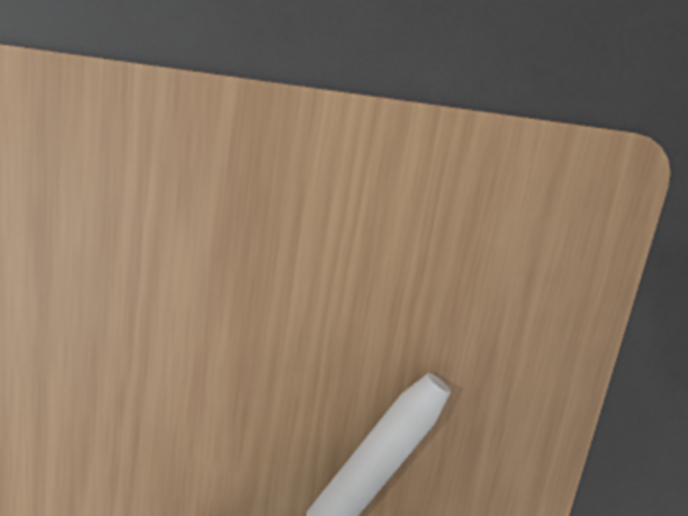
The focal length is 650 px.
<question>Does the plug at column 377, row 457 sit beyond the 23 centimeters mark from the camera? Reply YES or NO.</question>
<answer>NO.</answer>
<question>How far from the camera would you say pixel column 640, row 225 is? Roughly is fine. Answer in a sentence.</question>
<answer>Pixel column 640, row 225 appears at a camera distance of 13 centimeters.</answer>
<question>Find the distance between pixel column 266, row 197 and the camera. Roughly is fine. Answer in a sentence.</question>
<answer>Relative to the camera, pixel column 266, row 197 sits at a depth of 12 centimeters.</answer>
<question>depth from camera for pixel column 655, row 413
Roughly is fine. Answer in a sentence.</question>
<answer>From the lens, pixel column 655, row 413 is about 15 centimeters away.</answer>
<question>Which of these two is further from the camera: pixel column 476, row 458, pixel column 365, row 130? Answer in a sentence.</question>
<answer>Comparing how far pixel column 476, row 458 and pixel column 365, row 130 are from the camera, the farther is pixel column 476, row 458.</answer>
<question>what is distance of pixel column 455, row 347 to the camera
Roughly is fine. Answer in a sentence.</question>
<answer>The depth of pixel column 455, row 347 is 14 centimeters.</answer>
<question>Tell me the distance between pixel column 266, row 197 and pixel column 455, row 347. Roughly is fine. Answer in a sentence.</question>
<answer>The segment joining pixel column 266, row 197 and pixel column 455, row 347 has a length of 5 centimeters.</answer>
